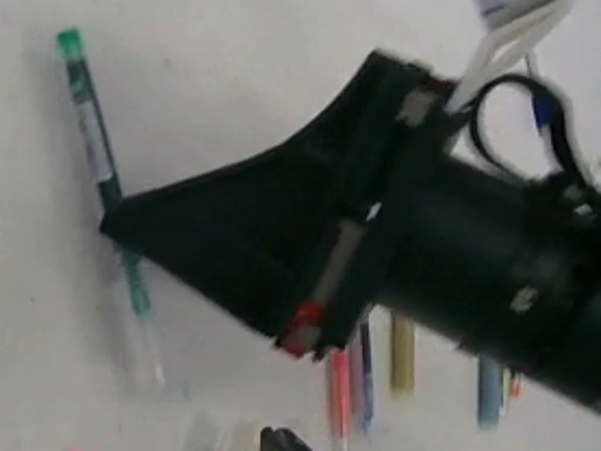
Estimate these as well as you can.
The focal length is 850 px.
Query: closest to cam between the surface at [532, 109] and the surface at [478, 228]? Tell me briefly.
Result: Looks like the surface at [478, 228].
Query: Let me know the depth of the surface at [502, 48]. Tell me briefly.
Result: The surface at [502, 48] sits about 258 mm away.
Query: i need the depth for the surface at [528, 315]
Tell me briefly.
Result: Estimated at 258 mm.
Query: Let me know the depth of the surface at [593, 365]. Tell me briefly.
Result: Close to 255 mm.
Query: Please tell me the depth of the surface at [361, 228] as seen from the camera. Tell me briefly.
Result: Depth: 259 mm.
